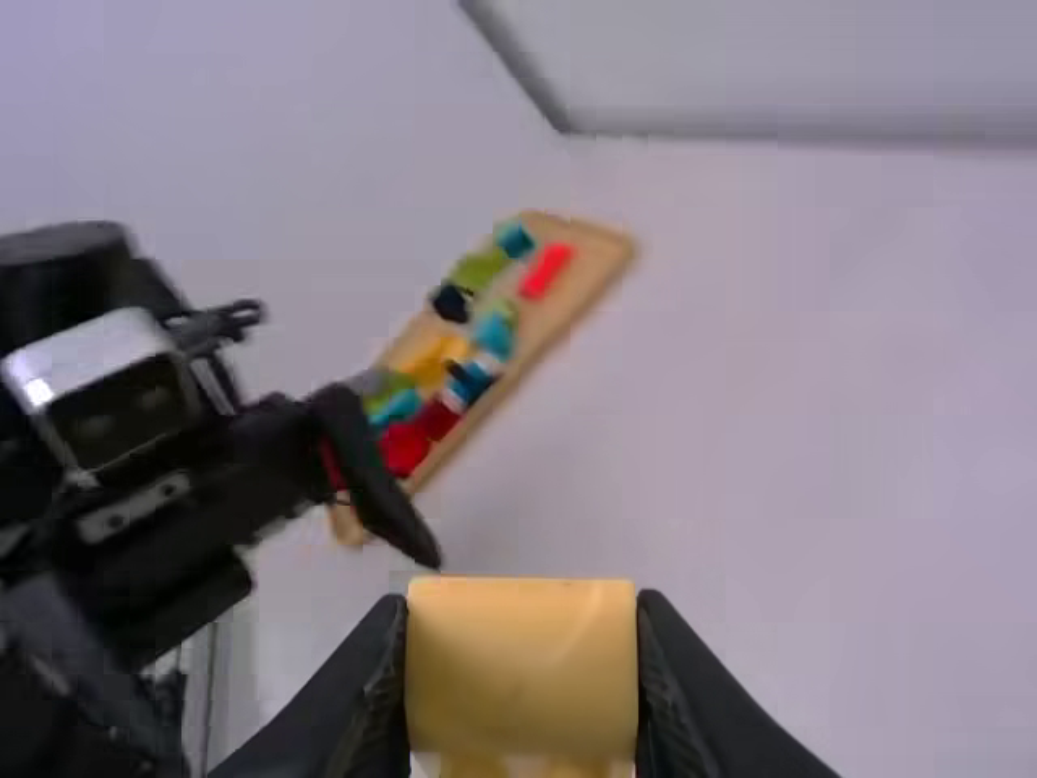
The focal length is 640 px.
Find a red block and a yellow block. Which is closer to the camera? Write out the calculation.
Red block: pixel (556, 255), depth: about 62.5 cm
Yellow block: pixel (520, 663), depth: about 8.3 cm
Compare the depths: 8.3 < 62.5
Closer to the camera: yellow block
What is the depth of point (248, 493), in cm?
25.1
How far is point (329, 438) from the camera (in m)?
0.254
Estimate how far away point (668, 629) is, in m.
0.078
